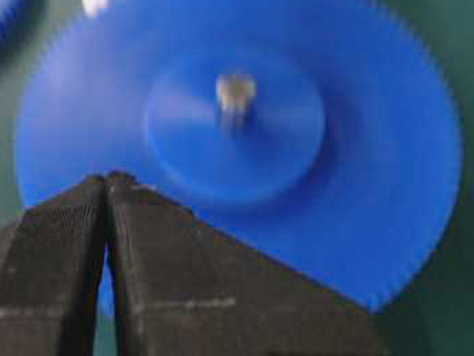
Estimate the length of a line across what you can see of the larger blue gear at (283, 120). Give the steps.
Actual size ≈ 14.7 cm
Edge pixels: (48, 49), (460, 175)
Size in the image = √((460 − 48)² + (175 − 49)²) = 431 px
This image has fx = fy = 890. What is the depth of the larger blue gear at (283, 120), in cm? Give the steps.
Distance from the camera = focal length × actual size ÷ size in the image = 890 × 14.7 ÷ 431 = 30.4 cm
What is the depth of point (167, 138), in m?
0.29
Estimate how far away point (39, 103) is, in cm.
31.2
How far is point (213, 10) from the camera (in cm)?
32.4
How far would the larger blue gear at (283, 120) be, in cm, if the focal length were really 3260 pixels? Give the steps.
Distance from the camera = focal length × actual size ÷ size in the image = 3260 × 14.7 ÷ 431 = 111.2 cm
